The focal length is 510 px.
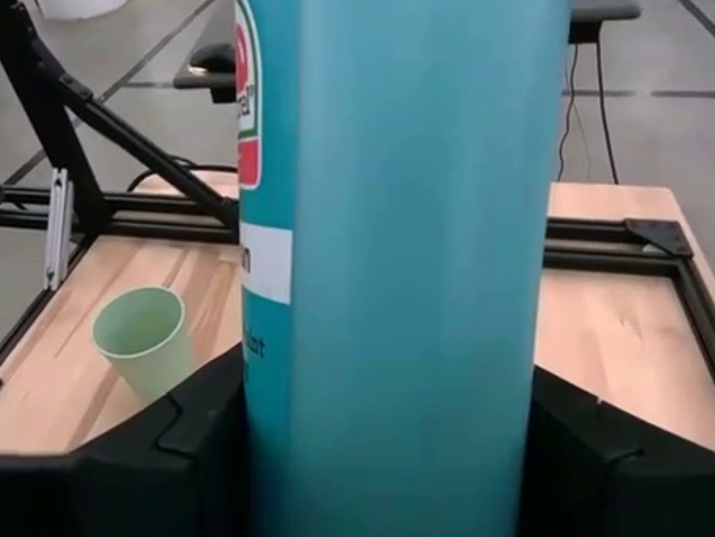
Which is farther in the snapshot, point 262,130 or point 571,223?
point 571,223

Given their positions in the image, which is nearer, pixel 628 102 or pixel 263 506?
pixel 263 506

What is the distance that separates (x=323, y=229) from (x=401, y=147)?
14 mm

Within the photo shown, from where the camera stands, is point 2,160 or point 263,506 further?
point 2,160

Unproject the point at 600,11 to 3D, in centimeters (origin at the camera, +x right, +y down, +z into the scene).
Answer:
(39.9, -42.4, 86.2)

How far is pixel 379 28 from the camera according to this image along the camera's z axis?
5.9cm

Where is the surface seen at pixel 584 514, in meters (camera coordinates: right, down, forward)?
(0.028, 0.031, 0.066)

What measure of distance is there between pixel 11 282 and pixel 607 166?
230.9 centimetres

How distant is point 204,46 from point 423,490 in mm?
1020

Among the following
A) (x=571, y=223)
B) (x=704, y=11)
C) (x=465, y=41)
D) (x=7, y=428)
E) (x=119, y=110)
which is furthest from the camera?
(x=704, y=11)

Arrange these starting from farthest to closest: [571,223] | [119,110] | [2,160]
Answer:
[119,110]
[2,160]
[571,223]

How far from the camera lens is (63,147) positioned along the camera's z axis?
595 millimetres

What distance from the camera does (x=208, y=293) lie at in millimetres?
604

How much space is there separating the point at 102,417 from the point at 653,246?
0.638m

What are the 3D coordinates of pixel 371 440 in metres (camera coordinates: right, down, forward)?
(0.002, 0.023, 0.067)

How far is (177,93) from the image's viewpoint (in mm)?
2856

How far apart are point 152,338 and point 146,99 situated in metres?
2.743

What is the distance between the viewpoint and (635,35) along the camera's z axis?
137.07 inches

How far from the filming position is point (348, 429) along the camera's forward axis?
67 mm

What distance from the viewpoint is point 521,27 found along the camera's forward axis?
0.062 meters

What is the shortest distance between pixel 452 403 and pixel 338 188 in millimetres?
31

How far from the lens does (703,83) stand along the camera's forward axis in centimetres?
290.8

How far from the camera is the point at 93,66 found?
314.9 cm
